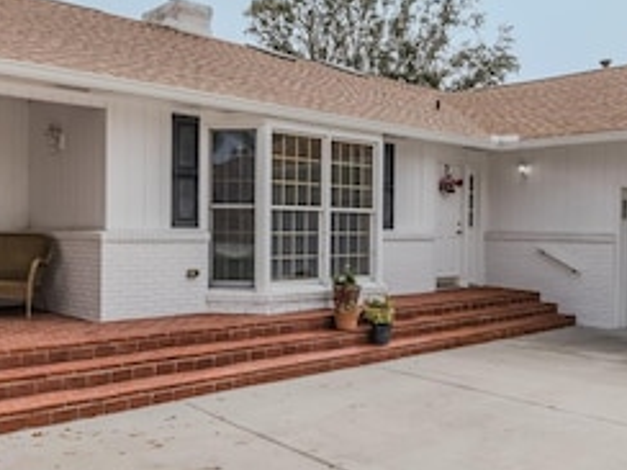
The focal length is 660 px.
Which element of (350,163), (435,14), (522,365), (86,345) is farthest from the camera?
(435,14)

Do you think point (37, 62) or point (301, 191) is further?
point (301, 191)

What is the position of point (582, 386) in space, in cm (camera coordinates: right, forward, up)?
(257, 645, -146)

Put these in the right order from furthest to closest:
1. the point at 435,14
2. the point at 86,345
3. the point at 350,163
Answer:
the point at 435,14, the point at 350,163, the point at 86,345

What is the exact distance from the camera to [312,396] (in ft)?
19.3

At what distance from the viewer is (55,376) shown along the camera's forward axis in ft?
17.5

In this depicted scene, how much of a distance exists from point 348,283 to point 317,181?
1482 mm

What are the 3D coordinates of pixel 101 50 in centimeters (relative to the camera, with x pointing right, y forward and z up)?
(-239, 744, 208)

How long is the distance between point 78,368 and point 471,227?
25.1ft

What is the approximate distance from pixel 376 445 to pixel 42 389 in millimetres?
2676

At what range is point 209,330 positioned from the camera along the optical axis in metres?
6.63

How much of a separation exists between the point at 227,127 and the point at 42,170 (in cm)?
237

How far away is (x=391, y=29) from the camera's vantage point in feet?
83.7

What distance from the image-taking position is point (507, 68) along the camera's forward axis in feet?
85.6

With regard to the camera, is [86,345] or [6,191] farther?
[6,191]

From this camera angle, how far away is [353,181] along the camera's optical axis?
352 inches

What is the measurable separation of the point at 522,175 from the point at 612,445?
7065 mm

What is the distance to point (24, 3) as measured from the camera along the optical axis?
8.16 m

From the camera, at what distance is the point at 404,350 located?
303 inches

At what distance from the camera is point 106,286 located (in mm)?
7010

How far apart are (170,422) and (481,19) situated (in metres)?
24.3

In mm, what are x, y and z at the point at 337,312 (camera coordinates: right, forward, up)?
(278, 7858, -910)
